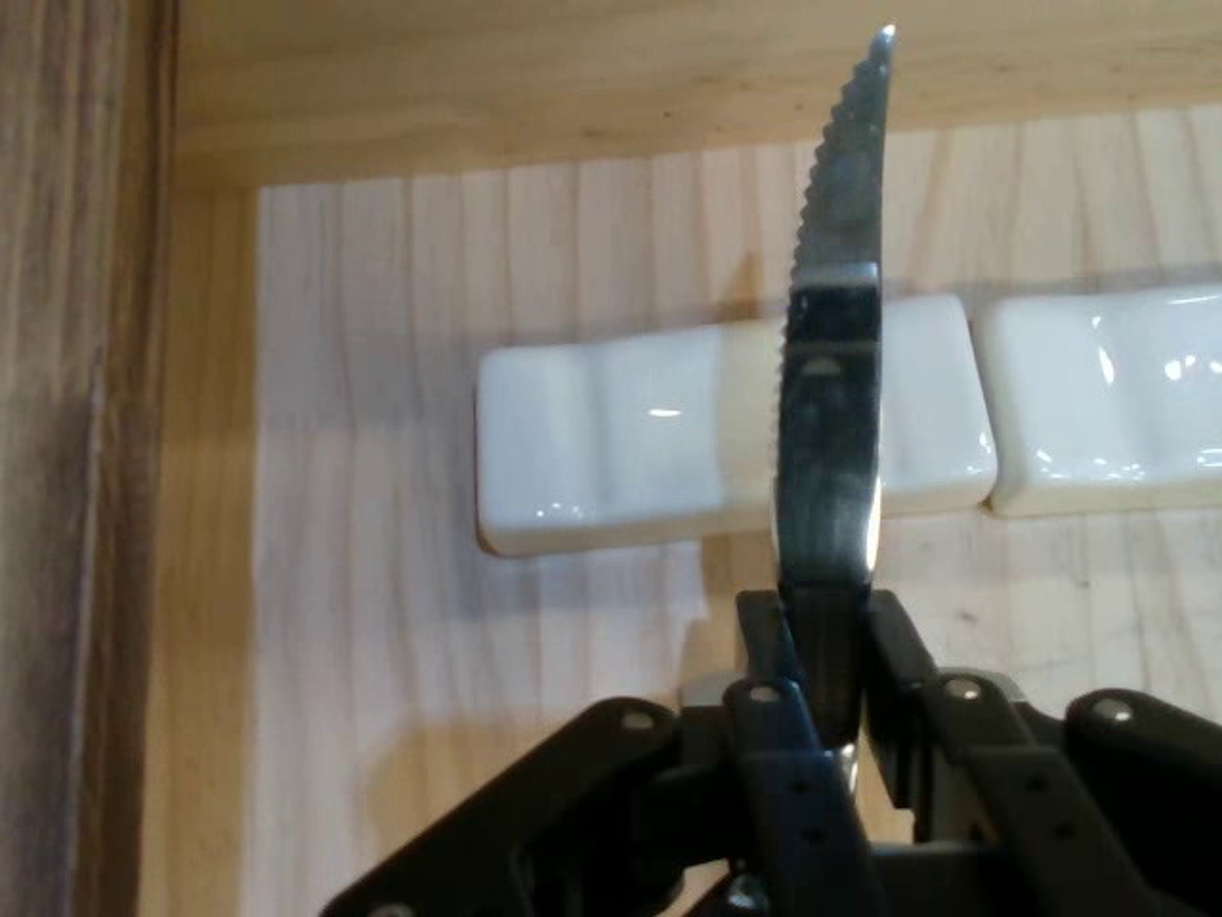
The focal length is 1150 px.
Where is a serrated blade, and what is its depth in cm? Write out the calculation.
Location: (833, 323)
Edges: (780, 383), (880, 386)
Span in the image = √((880 - 780)² + (386 - 383)²) = 100 px
Real span ≈ 1.4 cm
Distance = focal length · real span / span in the image = 1150 · 1.4 / 100 = 16.1 cm
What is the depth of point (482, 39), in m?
0.224
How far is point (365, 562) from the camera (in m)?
0.258
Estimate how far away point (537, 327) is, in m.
0.267
